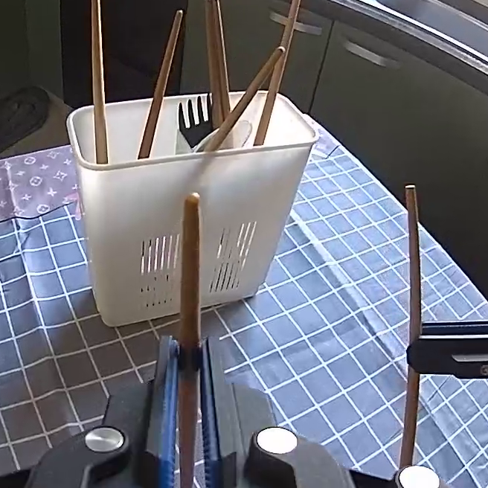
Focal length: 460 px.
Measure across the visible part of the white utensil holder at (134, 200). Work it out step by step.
Physical size: about 13.4 cm
Edges: (83, 219), (298, 186)
Size in pixels = sqrt((298 - 83)^2 + (219 - 186)^2) = 218 px
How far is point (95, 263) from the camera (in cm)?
28.6
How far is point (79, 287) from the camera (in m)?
0.366
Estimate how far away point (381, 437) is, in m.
0.293
